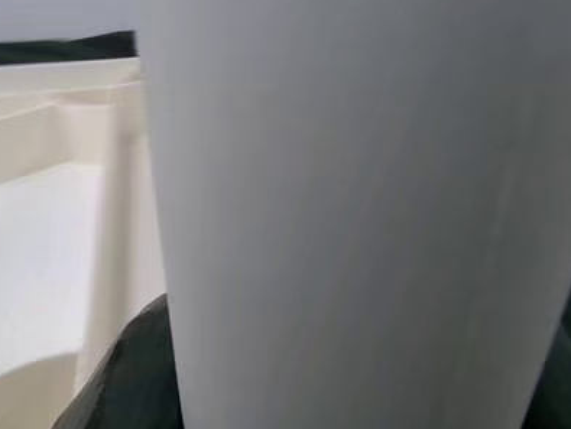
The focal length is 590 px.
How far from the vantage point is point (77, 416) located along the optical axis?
59mm

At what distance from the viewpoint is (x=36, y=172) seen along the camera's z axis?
0.302 m

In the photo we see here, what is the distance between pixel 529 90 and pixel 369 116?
1.3 cm

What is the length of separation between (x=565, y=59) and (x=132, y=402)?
50mm

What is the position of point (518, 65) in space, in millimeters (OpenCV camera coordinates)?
(18, -11, 45)

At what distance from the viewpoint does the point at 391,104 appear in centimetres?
4.6

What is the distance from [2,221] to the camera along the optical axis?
265 millimetres

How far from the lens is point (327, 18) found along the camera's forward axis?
44mm

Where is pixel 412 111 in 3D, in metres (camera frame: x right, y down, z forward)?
(0.010, -0.008, 0.046)

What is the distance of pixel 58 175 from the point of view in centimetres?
30.0

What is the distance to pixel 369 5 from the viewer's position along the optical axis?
0.142 feet

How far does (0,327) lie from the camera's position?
0.202m

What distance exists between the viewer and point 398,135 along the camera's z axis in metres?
0.047

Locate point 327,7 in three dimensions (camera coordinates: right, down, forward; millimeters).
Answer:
(3, -15, 44)
